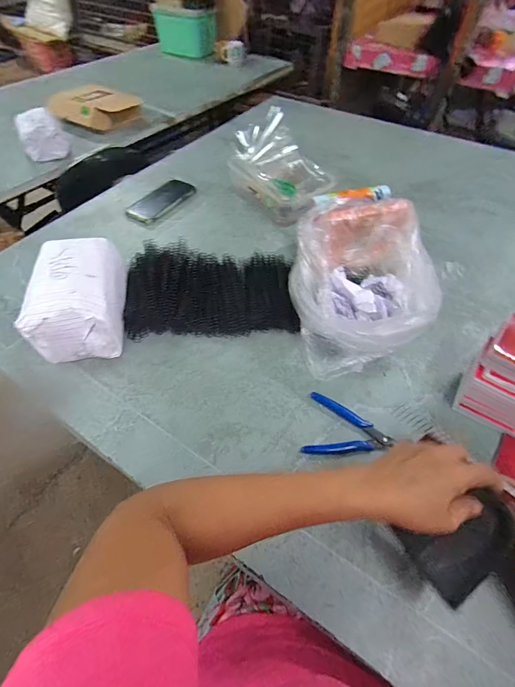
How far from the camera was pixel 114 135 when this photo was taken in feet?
4.27

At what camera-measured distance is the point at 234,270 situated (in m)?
0.58

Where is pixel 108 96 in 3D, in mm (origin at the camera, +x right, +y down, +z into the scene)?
(-597, -988, 1309)

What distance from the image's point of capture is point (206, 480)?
29.4 cm

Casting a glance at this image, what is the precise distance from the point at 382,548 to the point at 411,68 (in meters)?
2.10

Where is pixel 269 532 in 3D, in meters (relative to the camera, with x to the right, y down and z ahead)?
(0.010, 0.154, 0.274)

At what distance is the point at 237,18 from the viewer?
2.09 meters

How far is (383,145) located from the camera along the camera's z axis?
1.06 metres

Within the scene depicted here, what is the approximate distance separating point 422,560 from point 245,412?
255 millimetres

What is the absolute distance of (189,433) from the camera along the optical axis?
0.46 m

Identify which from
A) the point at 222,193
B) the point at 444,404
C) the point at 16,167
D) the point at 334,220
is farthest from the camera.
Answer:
the point at 16,167

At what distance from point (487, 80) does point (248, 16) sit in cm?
150.7

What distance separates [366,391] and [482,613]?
0.859 ft

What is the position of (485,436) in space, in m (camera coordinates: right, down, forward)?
(0.317, 0.130, 0.459)

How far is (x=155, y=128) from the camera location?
139.8 centimetres

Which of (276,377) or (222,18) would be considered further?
(222,18)

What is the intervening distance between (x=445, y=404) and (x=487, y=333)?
6.04 inches

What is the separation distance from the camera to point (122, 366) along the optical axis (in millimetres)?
514

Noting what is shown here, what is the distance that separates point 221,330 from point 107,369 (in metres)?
0.18

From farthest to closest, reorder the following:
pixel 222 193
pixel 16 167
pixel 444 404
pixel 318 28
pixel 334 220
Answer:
1. pixel 318 28
2. pixel 16 167
3. pixel 222 193
4. pixel 334 220
5. pixel 444 404

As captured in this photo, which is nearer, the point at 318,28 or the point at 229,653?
the point at 229,653

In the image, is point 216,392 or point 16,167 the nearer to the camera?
point 216,392

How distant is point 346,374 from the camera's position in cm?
50.1
